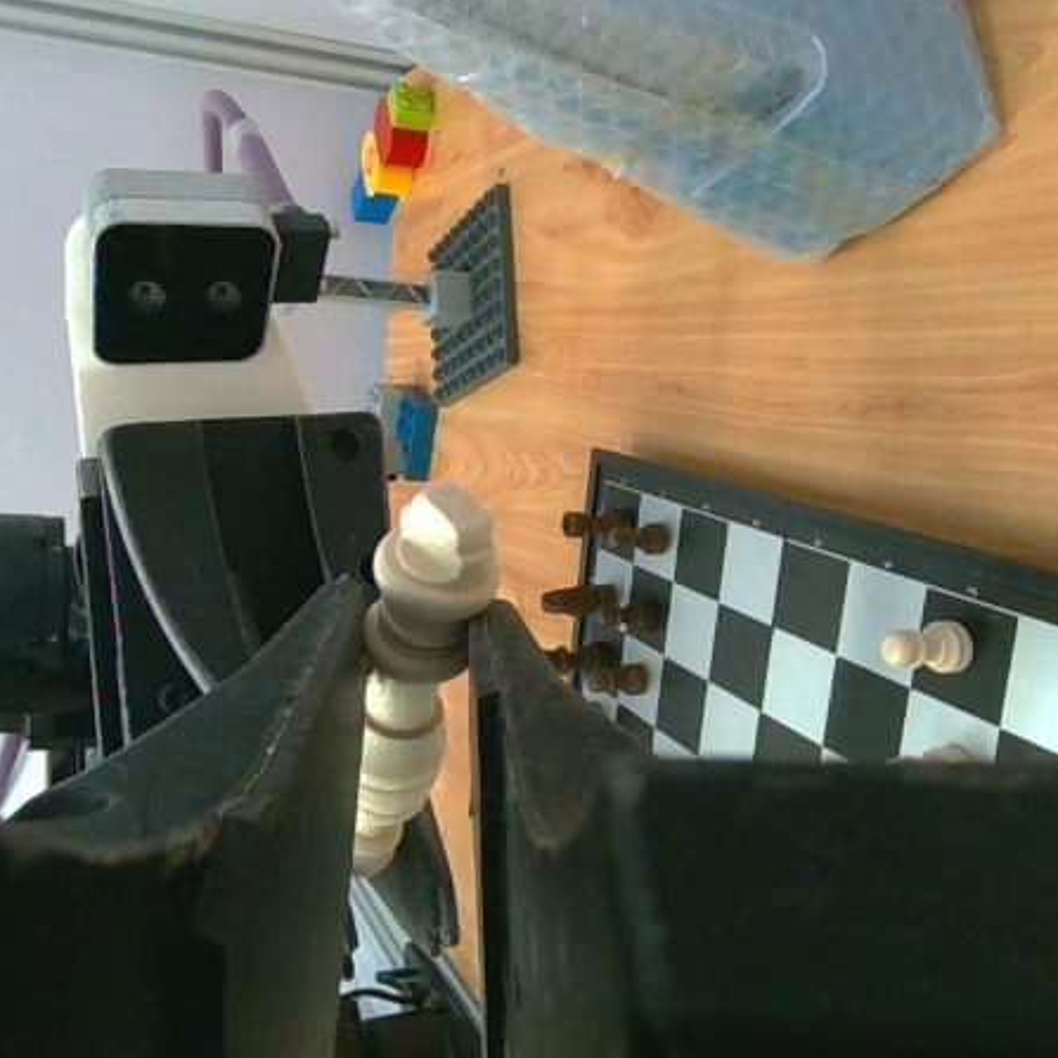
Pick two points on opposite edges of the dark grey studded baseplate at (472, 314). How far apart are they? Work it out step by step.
Physical span ≈ 13.2 cm
Endpoints: (467, 211), (477, 388)
Span in pixels = sqrt((477 - 467)^2 + (388 - 211)^2) = 177 px
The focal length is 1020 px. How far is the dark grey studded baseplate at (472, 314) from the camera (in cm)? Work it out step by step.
Depth = focal length * physical span / span in pixels = 1020 * 13.2 / 177 = 76.1 cm
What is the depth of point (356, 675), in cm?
13.4
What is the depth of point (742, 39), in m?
0.314
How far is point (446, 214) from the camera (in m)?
0.814
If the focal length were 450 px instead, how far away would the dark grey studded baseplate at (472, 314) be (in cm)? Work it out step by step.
Depth = focal length * physical span / span in pixels = 450 * 13.2 / 177 = 33.6 cm
